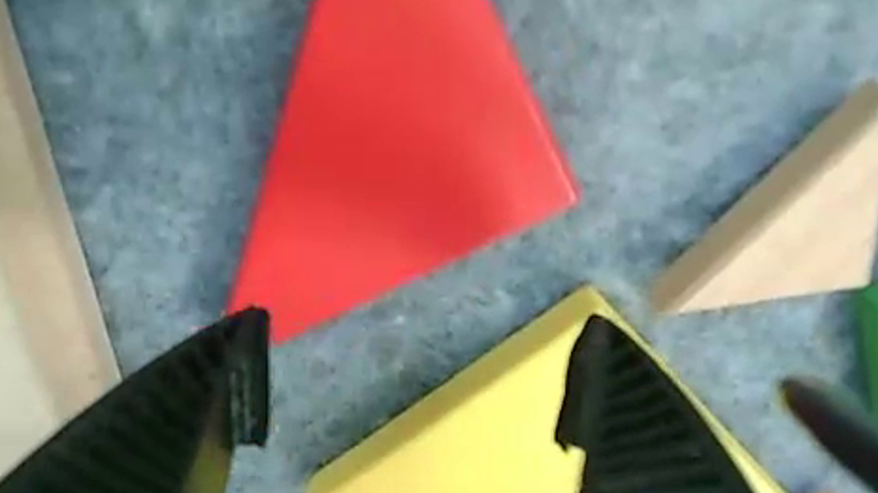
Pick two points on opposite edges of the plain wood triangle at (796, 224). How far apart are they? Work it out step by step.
Actual span ≈ 2.4 cm
Endpoints: (757, 183), (856, 287)
Apparent span = √((856 − 757)² + (287 − 183)²) = 144 px
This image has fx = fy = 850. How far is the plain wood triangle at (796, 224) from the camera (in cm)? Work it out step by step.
Depth = focal length × actual span / apparent span = 850 × 2.4 / 144 = 14.2 cm
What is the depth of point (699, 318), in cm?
15.3
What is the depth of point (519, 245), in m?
0.147
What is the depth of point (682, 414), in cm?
9.7
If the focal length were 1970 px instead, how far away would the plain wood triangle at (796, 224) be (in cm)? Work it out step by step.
Depth = focal length × actual span / apparent span = 1970 × 2.4 / 144 = 32.8 cm
